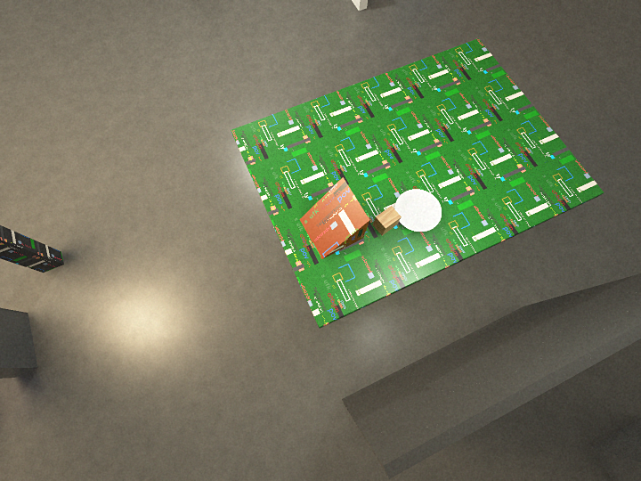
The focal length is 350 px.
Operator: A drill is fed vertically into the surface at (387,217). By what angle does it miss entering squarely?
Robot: about 0°
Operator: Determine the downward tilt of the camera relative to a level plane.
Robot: about 71°
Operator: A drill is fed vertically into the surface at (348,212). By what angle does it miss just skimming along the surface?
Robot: about 45°
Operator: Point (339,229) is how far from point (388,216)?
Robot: about 147 millimetres
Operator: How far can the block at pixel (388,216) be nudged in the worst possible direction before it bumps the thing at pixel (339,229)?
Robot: about 46 millimetres
